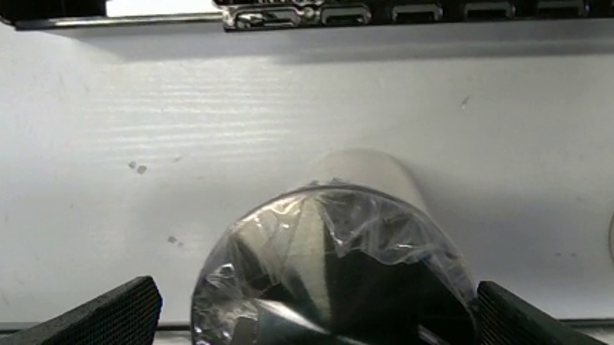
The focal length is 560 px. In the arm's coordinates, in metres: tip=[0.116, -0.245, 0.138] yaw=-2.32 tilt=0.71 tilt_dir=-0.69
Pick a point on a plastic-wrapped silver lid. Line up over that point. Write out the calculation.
Plastic-wrapped silver lid: pixel (334, 334)
Going straight down, the gripper lands at: (312, 290)
Offset right in the image ≈ 0.008 m
Offset up in the image ≈ -0.001 m
Image right, in the arm's axes = (cos(yaw), sin(yaw)) = (cos(-2.32), sin(-2.32)) = (-0.681, -0.732)
Image up, in the arm's axes = (-sin(yaw), cos(yaw)) = (0.732, -0.681)
Move = offset right * image right + offset up * image up = 0.008 * (-0.681, -0.732) + (-0.001) * (0.732, -0.681) = (-0.006, -0.005) m
New position = tip + move = (0.116, -0.245) + (-0.006, -0.005) = (0.110, -0.250) m
Length of the move = sqrt((-0.006)^2 + (-0.005)^2) = 0.008 m
Lined up before moving (within 0.02 m)? 0.008 < 0.02, so yes
